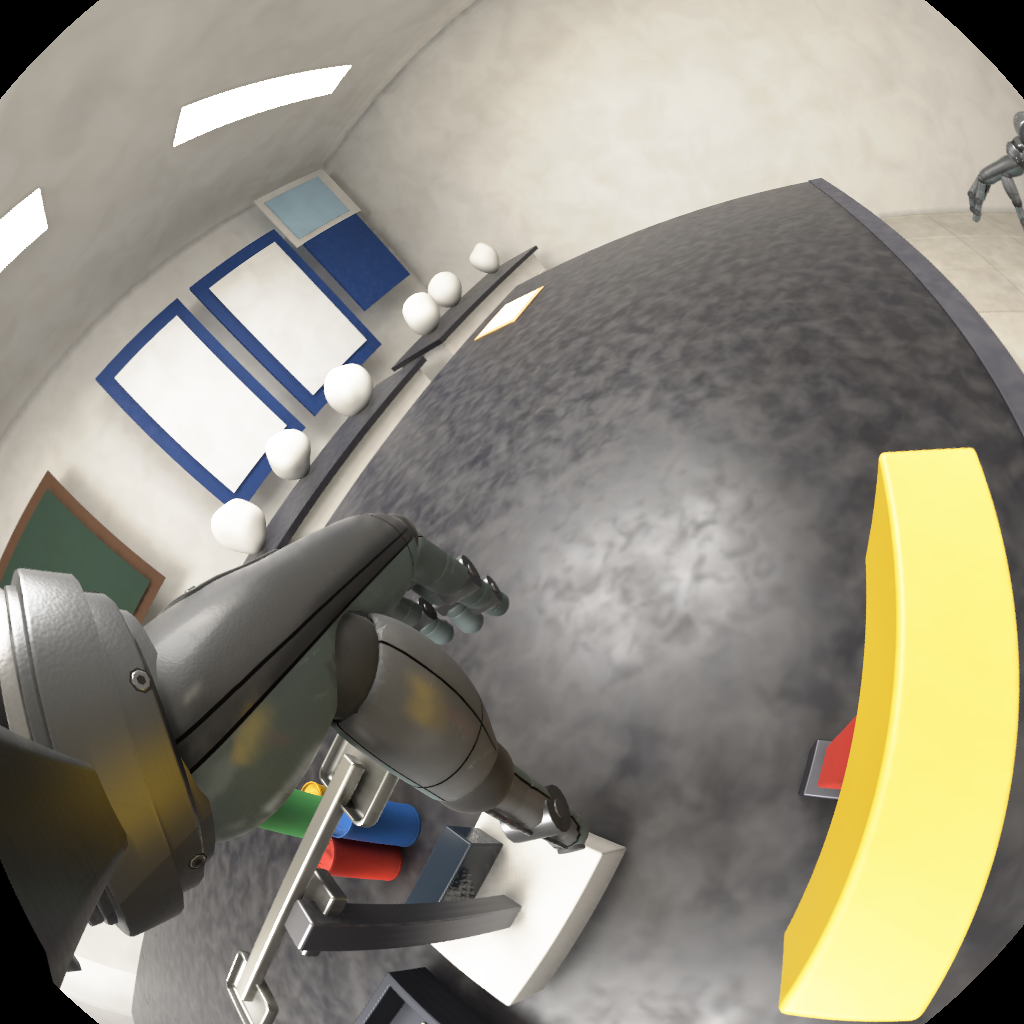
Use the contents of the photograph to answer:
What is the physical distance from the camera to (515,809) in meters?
0.10

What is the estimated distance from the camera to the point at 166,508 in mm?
2510

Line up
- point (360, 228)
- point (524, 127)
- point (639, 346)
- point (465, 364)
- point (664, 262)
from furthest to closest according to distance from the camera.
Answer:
point (360, 228) → point (524, 127) → point (465, 364) → point (664, 262) → point (639, 346)

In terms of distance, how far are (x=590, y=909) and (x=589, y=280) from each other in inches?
57.21

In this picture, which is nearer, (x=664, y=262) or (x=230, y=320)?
(x=664, y=262)

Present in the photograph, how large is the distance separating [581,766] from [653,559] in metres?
0.21

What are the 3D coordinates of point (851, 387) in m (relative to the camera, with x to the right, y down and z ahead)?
(0.406, -0.149, 0.335)

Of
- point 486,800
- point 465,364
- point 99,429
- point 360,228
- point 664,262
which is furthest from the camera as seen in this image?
point 360,228

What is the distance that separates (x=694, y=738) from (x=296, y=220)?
188.89 inches

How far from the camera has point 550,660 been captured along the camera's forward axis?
38.4cm

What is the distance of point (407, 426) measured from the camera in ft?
3.98

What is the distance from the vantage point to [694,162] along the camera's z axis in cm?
217.6

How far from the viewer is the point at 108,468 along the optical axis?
208.8 cm

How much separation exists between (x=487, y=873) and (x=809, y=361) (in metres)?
0.66

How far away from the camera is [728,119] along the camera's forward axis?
169.4cm

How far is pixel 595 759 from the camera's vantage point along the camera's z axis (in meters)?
0.29

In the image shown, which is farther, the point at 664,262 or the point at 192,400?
the point at 192,400

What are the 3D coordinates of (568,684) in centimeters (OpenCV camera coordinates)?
(5.4, 16.6, 35.4)

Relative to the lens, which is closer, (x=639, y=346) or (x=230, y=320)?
(x=639, y=346)

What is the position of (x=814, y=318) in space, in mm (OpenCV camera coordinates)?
(466, -298, 434)

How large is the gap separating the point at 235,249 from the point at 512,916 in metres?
4.89

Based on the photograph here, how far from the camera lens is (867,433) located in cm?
29.5

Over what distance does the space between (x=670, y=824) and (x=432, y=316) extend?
3.04 meters
